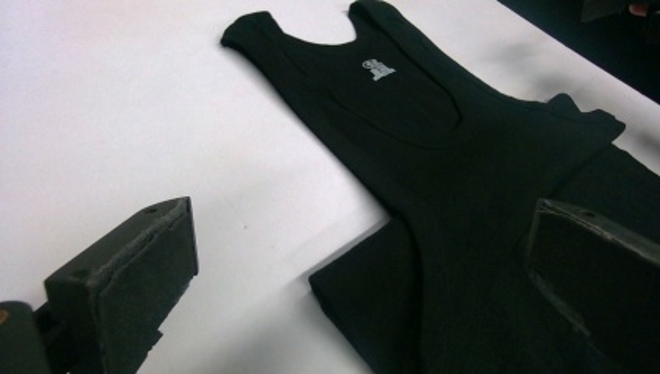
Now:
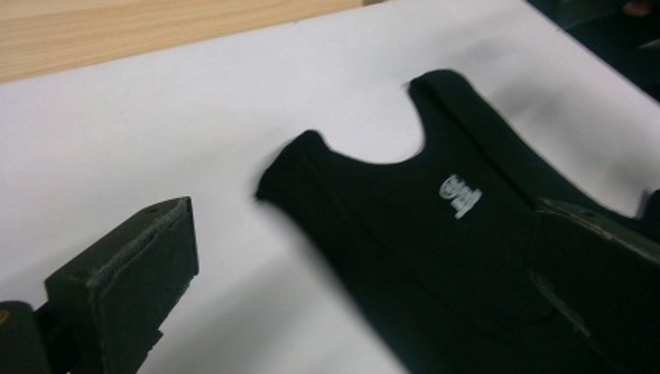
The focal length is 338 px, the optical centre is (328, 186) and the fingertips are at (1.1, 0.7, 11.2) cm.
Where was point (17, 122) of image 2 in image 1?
out of view
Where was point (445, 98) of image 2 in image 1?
[378, 19]
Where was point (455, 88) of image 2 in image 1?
[386, 12]
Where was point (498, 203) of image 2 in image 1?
[409, 76]
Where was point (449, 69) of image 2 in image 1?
[381, 1]
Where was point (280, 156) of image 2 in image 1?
[239, 22]
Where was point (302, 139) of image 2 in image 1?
[257, 17]
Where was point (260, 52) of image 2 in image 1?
out of view
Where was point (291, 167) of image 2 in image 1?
[249, 34]
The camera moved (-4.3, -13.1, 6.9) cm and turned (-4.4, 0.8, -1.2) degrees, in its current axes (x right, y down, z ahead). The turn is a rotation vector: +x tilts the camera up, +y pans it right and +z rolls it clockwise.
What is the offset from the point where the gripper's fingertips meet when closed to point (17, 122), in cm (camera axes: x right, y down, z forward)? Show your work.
Same point in image 1: out of view, so can't triangulate
Depth: about 15.3 cm
Right of the camera = (x - centre x) * depth / focal length = (17 - 328) * 15.3 / 338 = -14.1 cm
Down from the camera = (y - centre y) * depth / focal length = (122 - 186) * 15.3 / 338 = -2.9 cm
From the fingertips = (right, down, depth) - fingertips = (-14.1, -2.9, 15.3) - (1.1, 0.7, 11.2) = (-15.2, -3.6, 4.1) cm
Is that point where the fingertips would close? no
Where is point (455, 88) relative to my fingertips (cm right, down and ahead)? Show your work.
Same point in image 1: (386, 12)
Lens distortion: small
Corrected for the turn = (386, 12) rotated by (4.4, -0.8, 1.2) degrees = (388, -20)
Disparity in y = -20 - 88 = -108 px
Pixels from centre = -20 - 186 = -206 px
Depth = (focal length * move down - pixels from centre * move ahead) / disparity = (338 * (-13.1) - (-206) * 6.9) / (-108) = (-4427.8 - (-1421.4)) / (-108) = -3006.4 / (-108) = 27.8 cm
Right of the camera = (x - centre x) * depth / focal length = (455 - 328) * 27.8 / 338 = 10.4 cm
Down from the camera = (y - centre y) * depth / focal length = (88 - 186) * 27.8 / 338 = -8.1 cm
From the fingertips = (right, down, depth) - fingertips = (10.4, -8.1, 27.8) - (1.1, 0.7, 11.2) = (9.3, -8.8, 16.6) cm
Is that point where the fingertips would close? no
